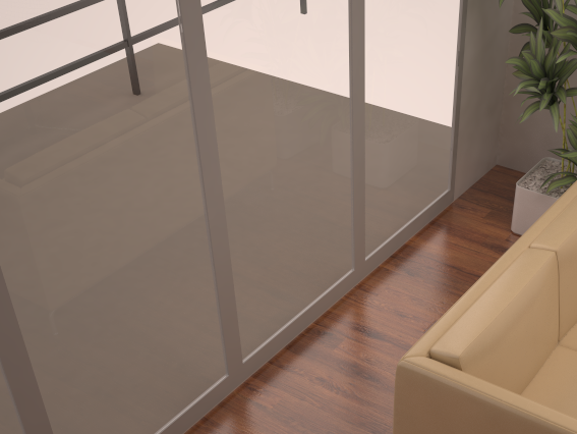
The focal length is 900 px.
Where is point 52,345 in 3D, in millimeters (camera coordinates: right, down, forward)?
(-818, 449, 3172)

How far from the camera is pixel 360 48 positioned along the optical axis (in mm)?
4202

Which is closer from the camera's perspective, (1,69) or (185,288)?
(1,69)

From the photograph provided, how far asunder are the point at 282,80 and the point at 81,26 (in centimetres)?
107

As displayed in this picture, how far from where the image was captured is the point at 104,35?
9.87ft

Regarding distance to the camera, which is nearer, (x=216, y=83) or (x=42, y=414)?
(x=42, y=414)

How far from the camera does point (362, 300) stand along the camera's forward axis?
4737 millimetres

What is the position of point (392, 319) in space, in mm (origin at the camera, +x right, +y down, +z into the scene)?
(531, 521, 4581)

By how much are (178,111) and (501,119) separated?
2982 millimetres

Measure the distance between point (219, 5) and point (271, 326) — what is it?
1543 mm

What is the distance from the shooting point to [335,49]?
13.3 feet

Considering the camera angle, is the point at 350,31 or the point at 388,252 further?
the point at 388,252

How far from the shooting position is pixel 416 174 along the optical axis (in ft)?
16.5

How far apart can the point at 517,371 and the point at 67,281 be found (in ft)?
5.51

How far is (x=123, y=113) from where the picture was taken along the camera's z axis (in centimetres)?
316

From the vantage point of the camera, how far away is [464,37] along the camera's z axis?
197 inches

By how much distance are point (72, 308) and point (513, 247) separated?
1.75 meters

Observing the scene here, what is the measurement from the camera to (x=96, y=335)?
333 cm

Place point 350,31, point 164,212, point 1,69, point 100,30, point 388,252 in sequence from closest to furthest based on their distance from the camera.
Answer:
1. point 1,69
2. point 100,30
3. point 164,212
4. point 350,31
5. point 388,252

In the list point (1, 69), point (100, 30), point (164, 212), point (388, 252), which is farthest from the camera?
point (388, 252)

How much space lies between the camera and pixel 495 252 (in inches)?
199

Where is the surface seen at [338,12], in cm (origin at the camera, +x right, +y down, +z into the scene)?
(22, -86, 400)

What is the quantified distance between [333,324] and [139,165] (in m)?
1.65
